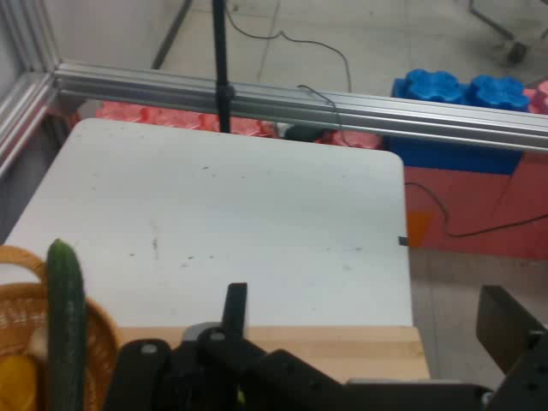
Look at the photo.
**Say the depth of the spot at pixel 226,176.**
The spot at pixel 226,176 sits about 83.8 centimetres away.

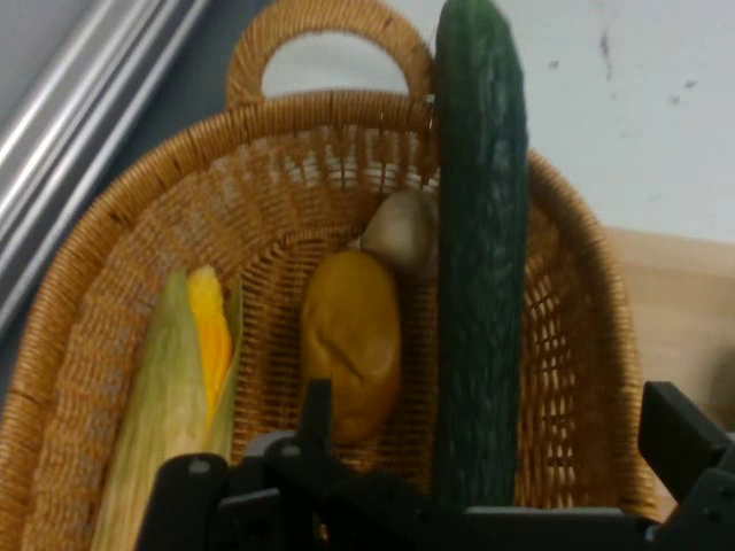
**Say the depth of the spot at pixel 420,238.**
The spot at pixel 420,238 sits about 33.2 centimetres away.

